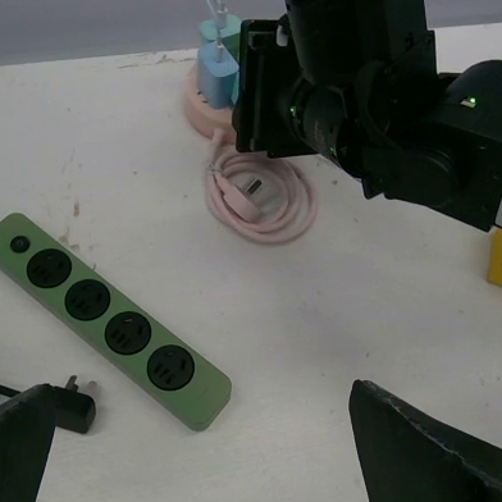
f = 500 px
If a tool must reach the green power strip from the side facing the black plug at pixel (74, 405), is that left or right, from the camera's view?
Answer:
left
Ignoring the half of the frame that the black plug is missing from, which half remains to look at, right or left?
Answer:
left
